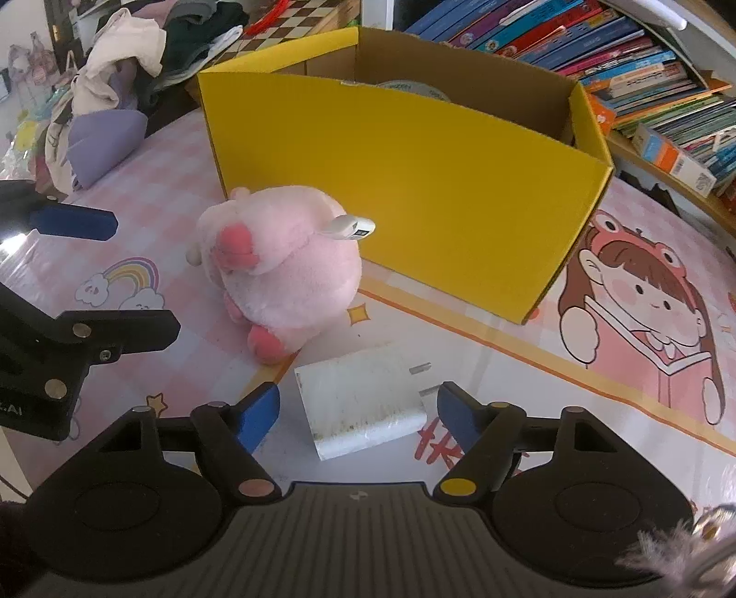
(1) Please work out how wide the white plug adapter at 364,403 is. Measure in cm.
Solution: Looks like 4.8 centimeters.
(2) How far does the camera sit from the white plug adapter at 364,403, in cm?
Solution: 14.1 centimeters.
